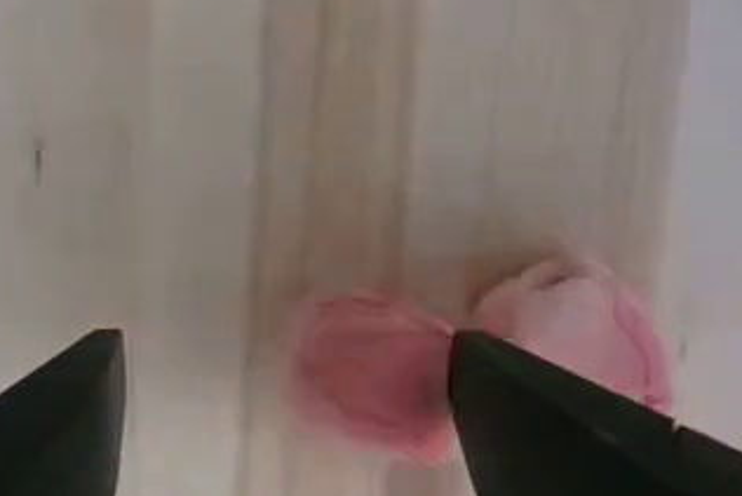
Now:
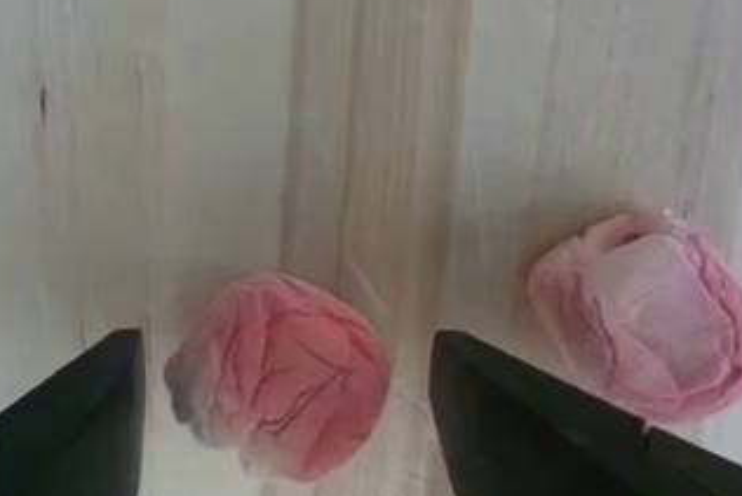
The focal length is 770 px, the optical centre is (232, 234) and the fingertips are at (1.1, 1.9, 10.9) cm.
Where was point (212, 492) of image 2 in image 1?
out of view
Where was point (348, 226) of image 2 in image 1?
[310, 257]
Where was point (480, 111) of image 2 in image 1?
[426, 166]
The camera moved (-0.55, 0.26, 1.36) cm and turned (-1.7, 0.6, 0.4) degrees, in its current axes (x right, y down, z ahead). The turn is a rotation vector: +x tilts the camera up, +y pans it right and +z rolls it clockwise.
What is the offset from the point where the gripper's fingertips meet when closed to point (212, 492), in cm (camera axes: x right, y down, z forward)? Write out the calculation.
Match in image 1: out of view, so can't triangulate
Depth ≈ 12.2 cm
Right of the camera = (x − centre x) × depth ÷ focal length = (212 − 232) × 12.2 ÷ 770 = -0.3 cm
Down from the camera = (y − centre y) × depth ÷ focal length = (492 − 234) × 12.2 ÷ 770 = 4.1 cm
From the fingertips = (right, down, depth) − fingertips = (-0.3, 4.1, 12.2) − (1.1, 1.9, 10.9) = (-1.4, 2.2, 1.3) cm
Between the fingers? no
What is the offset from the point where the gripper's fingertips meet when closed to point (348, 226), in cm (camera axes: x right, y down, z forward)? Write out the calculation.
Match in image 1: (310, 257)
Lens distortion: small
With the camera's turn undone = (310, 257) rotated by (1.7, -0.6, -0.4) degrees = (302, 234)
Disparity in x = 302 − 348 = -46 px
Pixels from centre = 302 − 232 = 70 px
Depth = (focal length × move right − pixels from centre × move ahead) ÷ disparity = (770 × (-0.55) − 70 × 1.36) ÷ (-46) = (-423.5 − 95.2) ÷ (-46) = -518.7 ÷ (-46) = 11.3 cm
Right of the camera = (x − centre x) × depth ÷ focal length = (348 − 232) × 11.3 ÷ 770 = 1.7 cm
Down from the camera = (y − centre y) × depth ÷ focal length = (226 − 234) × 11.3 ÷ 770 = -0.1 cm
From the fingertips = (right, down, depth) − fingertips = (1.7, -0.1, 11.3) − (1.1, 1.9, 10.9) = (0.6, -2.0, 0.4) cm
Between the fingers? maybe
